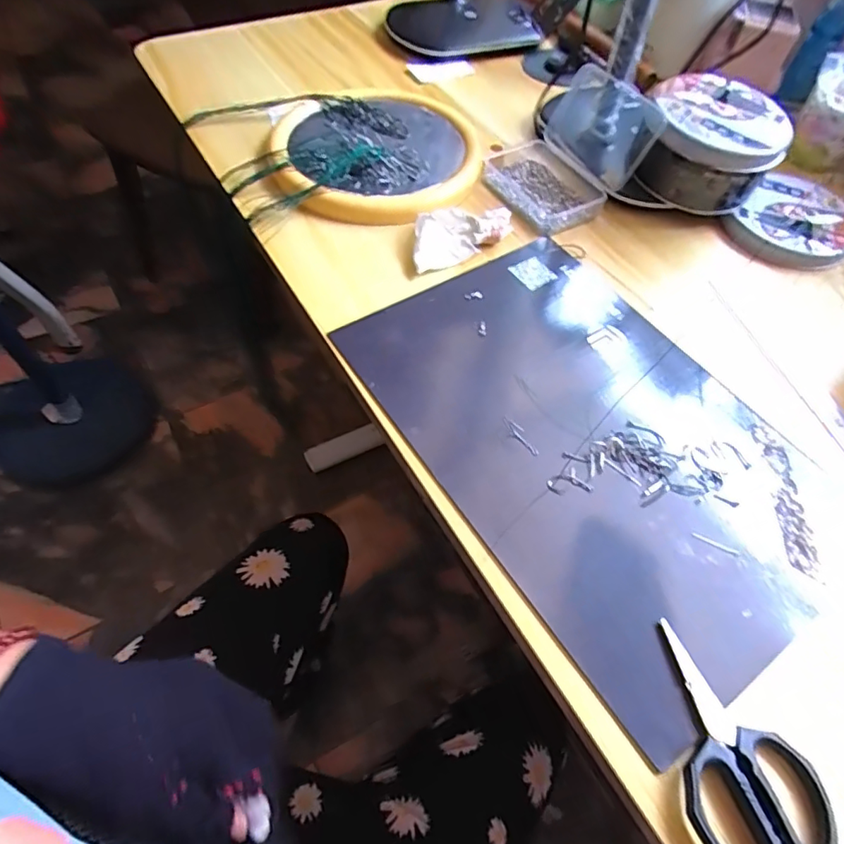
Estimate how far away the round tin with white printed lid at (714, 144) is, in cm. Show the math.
Edge pixels: (647, 152), (787, 152)
Actual span ~ 11.4 cm
Span in the image = 787 - 647 = 140 px
Focal length ~ 540 px
Distance = focal length * actual span / span in the image = 540 * 11.4 / 140 = 44.0 cm
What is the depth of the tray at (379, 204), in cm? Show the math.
Edge pixels: (266, 151), (484, 151)
Actual span ~ 18.5 cm
Span in the image = 484 - 266 = 218 px
Distance = focal length * actual span / span in the image = 540 * 18.5 / 218 = 45.8 cm
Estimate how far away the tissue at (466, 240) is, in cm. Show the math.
Edge pixels: (413, 247), (511, 224)
Actual span ~ 7.8 cm
Span in the image = sqrt((511 - 413)**2 + (247 - 224)**2) = 101 px
Distance = focal length * actual span / span in the image = 540 * 7.8 / 101 = 41.7 cm
